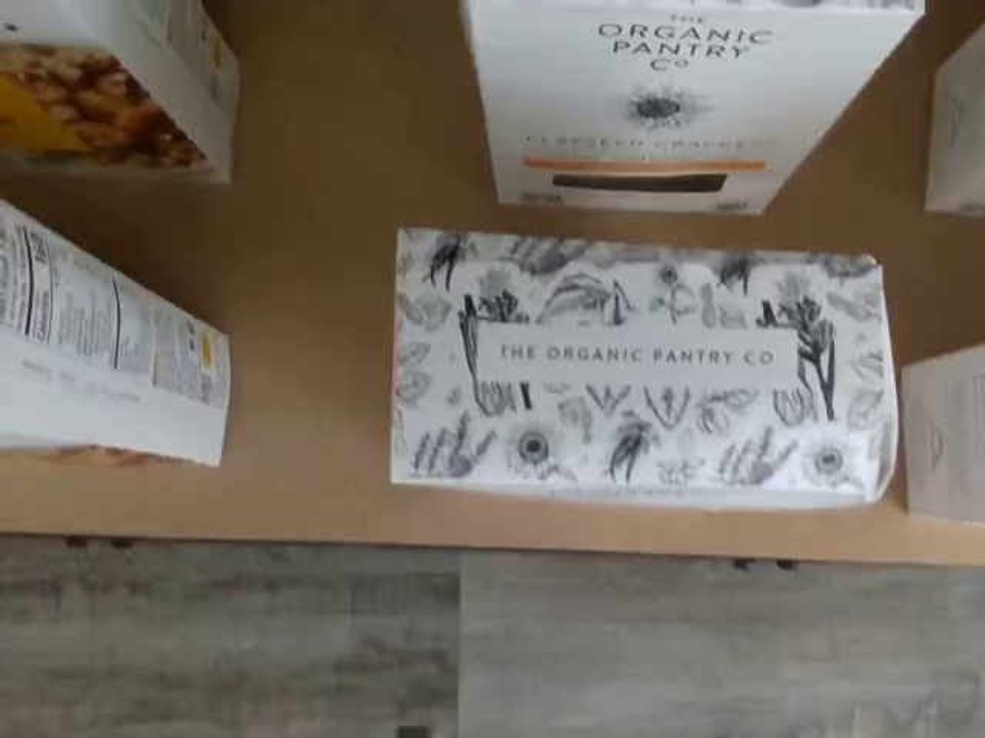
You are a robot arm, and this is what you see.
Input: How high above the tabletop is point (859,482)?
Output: Its height is 0.184 m.
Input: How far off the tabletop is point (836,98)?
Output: Its height is 0.129 m.
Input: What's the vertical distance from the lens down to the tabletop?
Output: It's 0.411 m up.
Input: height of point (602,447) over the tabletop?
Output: Its height is 0.185 m.
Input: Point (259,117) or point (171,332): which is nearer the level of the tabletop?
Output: Point (259,117) is lower.
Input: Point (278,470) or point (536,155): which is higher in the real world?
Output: Point (536,155) is higher.
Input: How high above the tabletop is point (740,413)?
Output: It's 0.188 m up.
